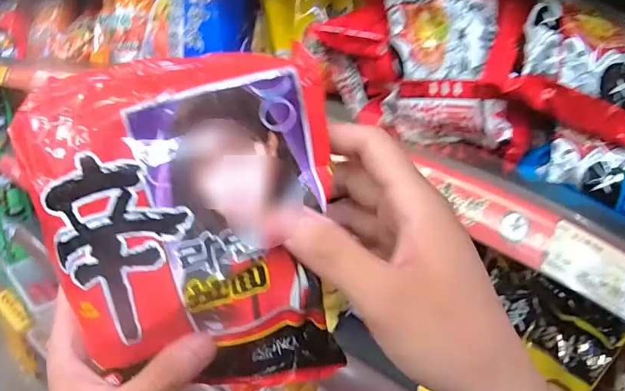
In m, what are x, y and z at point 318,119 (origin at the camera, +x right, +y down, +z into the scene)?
(0.003, -0.033, 0.205)

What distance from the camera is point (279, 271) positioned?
0.709 ft

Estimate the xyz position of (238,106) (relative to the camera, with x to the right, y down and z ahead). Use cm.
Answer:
(-2.9, -3.8, 19.3)

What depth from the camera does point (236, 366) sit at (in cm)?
23.0

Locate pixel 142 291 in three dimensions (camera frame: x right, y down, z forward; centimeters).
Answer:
(-7.3, 4.1, 19.0)

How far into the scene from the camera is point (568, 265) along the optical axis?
0.284 meters

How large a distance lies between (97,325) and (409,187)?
15.0 cm

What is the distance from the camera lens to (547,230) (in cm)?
29.8

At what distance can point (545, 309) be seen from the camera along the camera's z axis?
365 mm

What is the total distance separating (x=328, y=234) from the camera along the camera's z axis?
0.188 m

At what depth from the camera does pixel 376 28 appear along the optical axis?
36.8 cm

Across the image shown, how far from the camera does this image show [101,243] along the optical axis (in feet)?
0.602

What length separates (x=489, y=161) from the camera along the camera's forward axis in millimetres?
334
